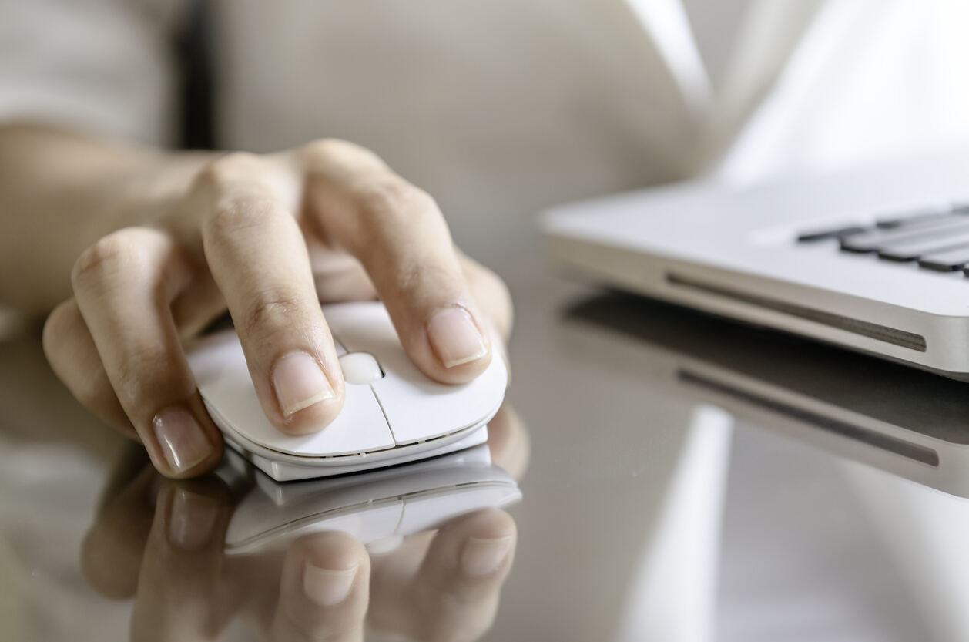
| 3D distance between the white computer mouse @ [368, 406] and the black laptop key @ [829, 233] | 15 cm. |
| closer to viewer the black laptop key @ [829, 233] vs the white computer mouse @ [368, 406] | The white computer mouse. |
